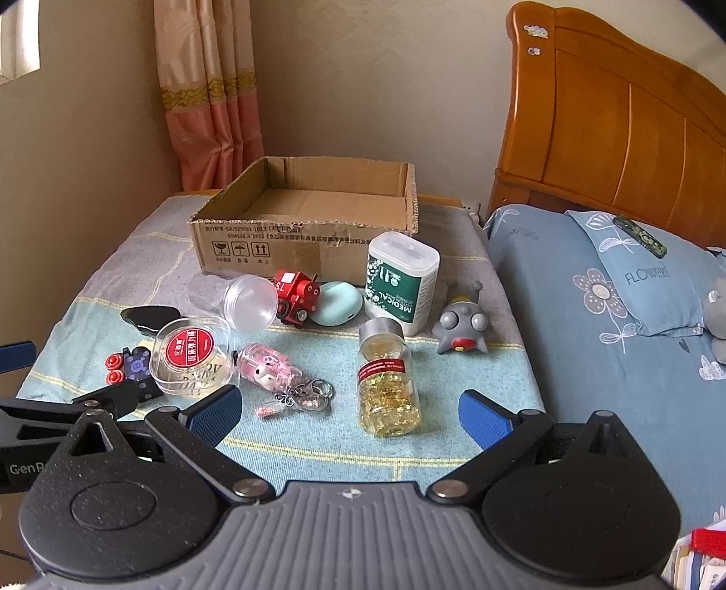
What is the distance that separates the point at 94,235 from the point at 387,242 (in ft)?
1.884

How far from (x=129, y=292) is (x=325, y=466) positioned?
0.328 m

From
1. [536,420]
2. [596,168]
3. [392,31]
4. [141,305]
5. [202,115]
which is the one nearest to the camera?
[536,420]

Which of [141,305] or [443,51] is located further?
[443,51]

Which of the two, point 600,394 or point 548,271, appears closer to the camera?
point 600,394

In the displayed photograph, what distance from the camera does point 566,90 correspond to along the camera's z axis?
0.571 m

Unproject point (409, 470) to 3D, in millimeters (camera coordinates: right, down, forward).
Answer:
(41, 118, 231)

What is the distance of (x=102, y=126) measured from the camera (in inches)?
17.48

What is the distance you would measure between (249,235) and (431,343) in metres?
0.232

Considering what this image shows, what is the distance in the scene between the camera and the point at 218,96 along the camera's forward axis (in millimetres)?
545

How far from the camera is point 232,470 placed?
6.2cm

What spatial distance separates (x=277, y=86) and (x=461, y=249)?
72.4cm

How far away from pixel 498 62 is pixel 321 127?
60.9cm

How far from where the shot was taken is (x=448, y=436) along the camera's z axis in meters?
0.251

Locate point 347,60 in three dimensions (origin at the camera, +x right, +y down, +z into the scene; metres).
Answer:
(-0.022, -0.774, 0.825)

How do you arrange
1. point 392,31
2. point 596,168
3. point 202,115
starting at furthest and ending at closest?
point 392,31 > point 596,168 > point 202,115

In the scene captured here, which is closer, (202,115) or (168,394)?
(168,394)

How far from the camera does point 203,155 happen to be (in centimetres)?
60.5

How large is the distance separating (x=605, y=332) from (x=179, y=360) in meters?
0.644

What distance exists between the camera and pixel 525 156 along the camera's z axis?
69.6 cm

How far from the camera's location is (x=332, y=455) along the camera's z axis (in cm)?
24.0

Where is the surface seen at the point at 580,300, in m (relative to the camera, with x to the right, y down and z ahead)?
(0.431, -0.023, 0.540)

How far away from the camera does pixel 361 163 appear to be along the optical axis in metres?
0.519
